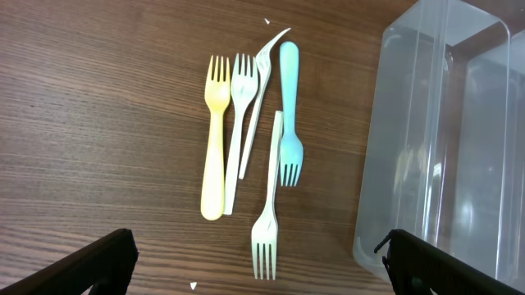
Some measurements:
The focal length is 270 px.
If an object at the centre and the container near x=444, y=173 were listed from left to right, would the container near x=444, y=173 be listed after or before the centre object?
after
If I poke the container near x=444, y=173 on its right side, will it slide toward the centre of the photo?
yes
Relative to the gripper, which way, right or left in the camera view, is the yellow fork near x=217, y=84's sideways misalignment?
left
